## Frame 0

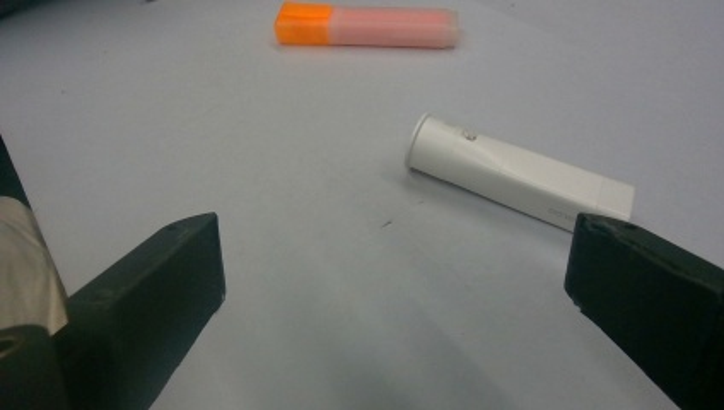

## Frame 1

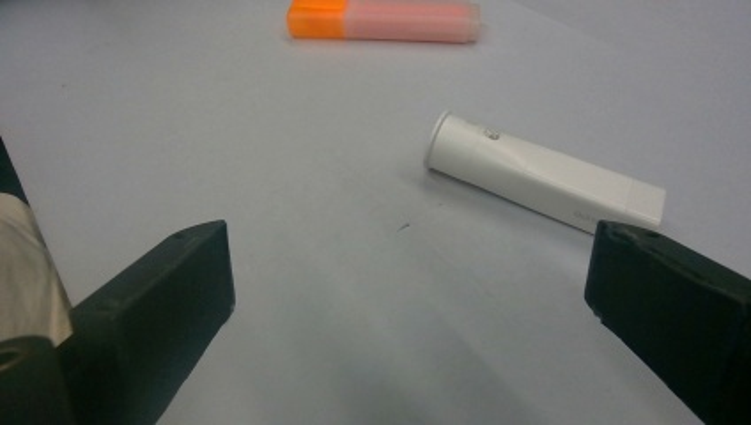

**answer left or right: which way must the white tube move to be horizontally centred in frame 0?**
Left.

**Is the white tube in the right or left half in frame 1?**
Right.

